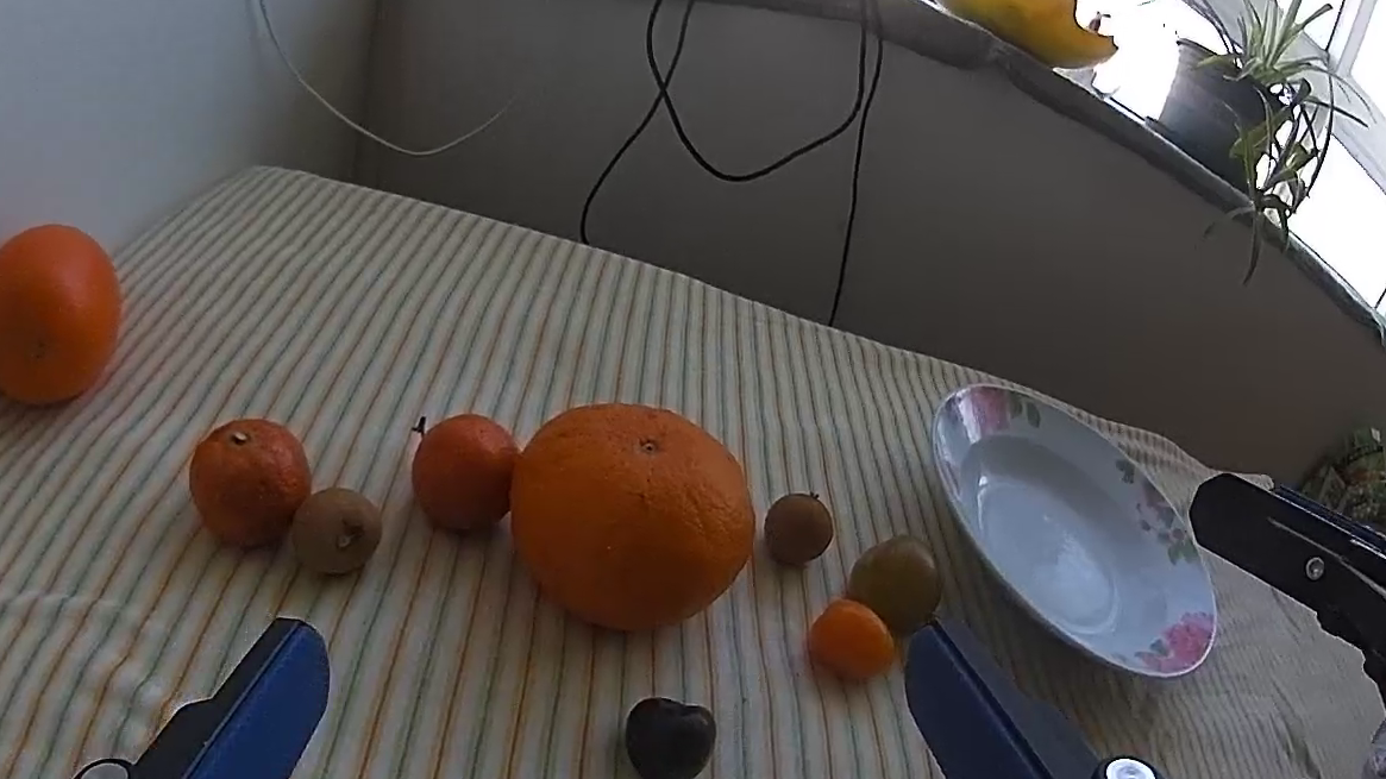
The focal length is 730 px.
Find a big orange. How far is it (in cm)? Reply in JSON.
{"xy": [631, 514], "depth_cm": 19.3}
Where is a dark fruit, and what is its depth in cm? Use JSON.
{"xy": [670, 740], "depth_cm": 17.3}
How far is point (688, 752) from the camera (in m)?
0.172
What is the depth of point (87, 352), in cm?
21.0
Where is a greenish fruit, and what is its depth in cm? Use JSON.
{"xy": [896, 582], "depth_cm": 23.5}
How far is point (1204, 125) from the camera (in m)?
0.486
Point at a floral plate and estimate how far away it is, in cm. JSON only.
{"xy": [1074, 532], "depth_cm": 31.1}
